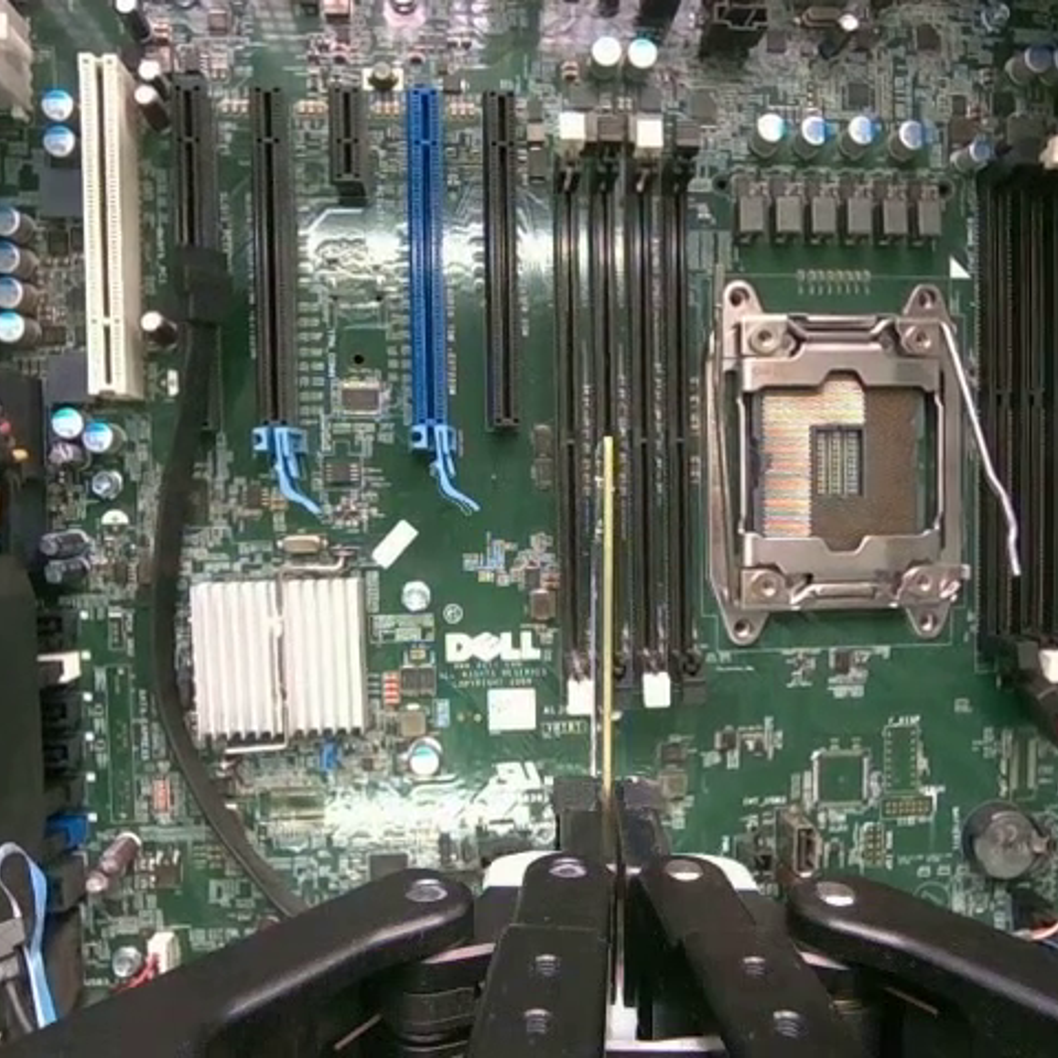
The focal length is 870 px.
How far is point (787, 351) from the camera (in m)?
0.246
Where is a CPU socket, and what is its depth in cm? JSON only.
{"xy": [836, 419], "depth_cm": 24.8}
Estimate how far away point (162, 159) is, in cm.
23.2
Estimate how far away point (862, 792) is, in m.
0.256
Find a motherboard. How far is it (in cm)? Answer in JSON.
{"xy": [724, 428], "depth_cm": 24.0}
